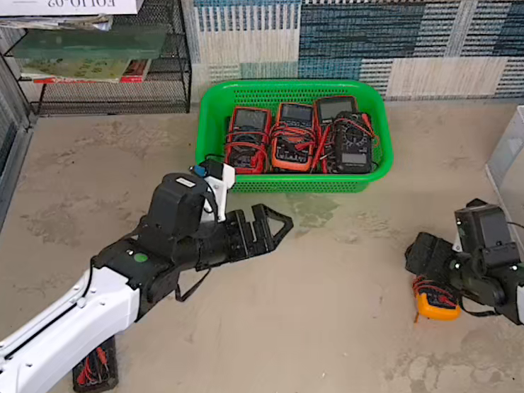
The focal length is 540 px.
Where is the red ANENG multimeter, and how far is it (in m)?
(331, 108), 1.085 m
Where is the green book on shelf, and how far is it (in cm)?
(64, 53), 95.5 cm
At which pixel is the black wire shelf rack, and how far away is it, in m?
(171, 81), 1.034 m
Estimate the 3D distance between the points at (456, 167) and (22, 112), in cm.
97.1
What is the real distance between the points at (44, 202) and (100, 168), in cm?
13.4
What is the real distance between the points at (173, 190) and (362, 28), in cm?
66.1
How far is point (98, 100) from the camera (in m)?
1.250
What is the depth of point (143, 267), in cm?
59.8
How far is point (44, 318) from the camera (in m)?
0.509
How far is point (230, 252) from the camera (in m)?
0.726
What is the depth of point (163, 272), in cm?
60.9
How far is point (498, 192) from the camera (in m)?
1.068
